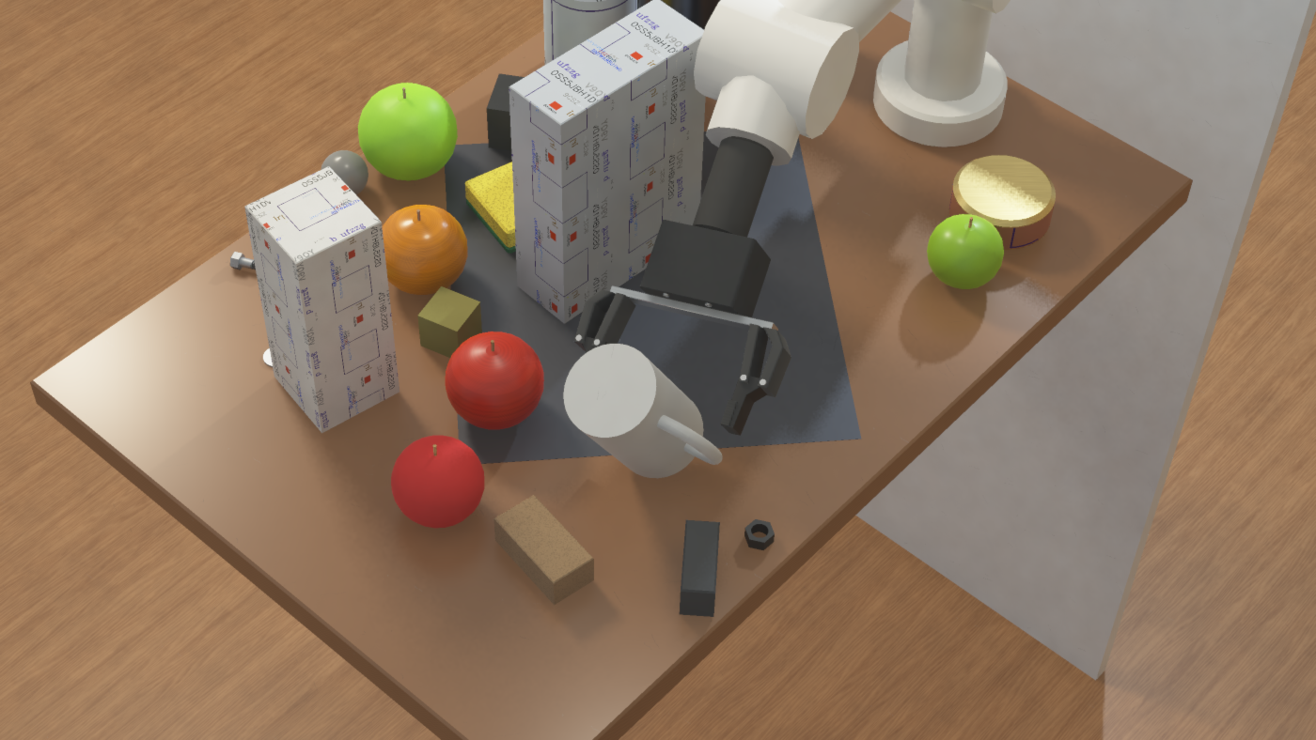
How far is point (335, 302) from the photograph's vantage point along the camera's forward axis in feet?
5.12

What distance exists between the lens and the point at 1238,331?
2964 millimetres

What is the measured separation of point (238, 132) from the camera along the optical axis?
3.19m

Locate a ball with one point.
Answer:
(349, 169)

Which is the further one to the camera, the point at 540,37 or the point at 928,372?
the point at 540,37

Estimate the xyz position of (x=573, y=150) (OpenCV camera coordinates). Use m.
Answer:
(-0.062, -0.162, 1.596)

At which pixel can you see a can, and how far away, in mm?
(1006, 197), 1782 mm

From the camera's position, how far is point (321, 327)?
1.57 metres

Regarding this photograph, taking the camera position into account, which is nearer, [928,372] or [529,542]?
[529,542]

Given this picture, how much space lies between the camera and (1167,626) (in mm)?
2641

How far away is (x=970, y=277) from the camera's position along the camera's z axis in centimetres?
172.9

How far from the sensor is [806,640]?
2.62m

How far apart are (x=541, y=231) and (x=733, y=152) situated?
0.18 meters

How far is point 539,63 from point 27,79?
1.57 metres

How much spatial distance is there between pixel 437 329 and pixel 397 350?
45mm

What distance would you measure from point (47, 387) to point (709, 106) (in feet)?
2.02

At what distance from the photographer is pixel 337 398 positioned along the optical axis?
1633 mm

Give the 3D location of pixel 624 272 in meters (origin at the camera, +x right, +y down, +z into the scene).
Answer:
(-0.027, -0.079, 1.748)

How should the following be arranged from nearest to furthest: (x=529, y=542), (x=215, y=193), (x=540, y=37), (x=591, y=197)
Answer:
(x=529, y=542), (x=591, y=197), (x=540, y=37), (x=215, y=193)
